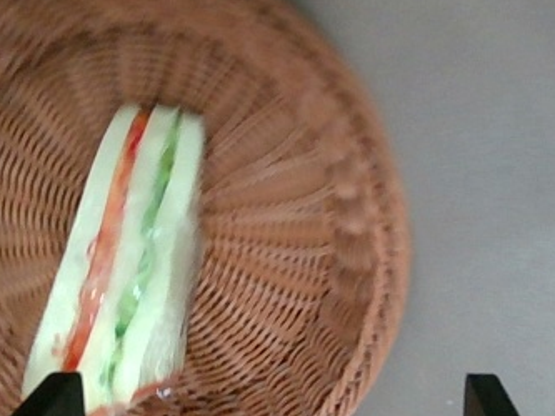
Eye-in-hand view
Estimate how far from the lens the sandwich at (119,262) is.
[A] 0.299 m [B] 0.192 m [C] 0.079 m [D] 0.123 m
Answer: [A]
distance from the basket at (289,268) to the sandwich at (119,262)?
[A] 0.101 m [B] 0.184 m
Answer: [A]
What is the distance between the camera and the basket at (289,268)?
[A] 0.595 m [B] 0.222 m [C] 0.363 m
Answer: [C]
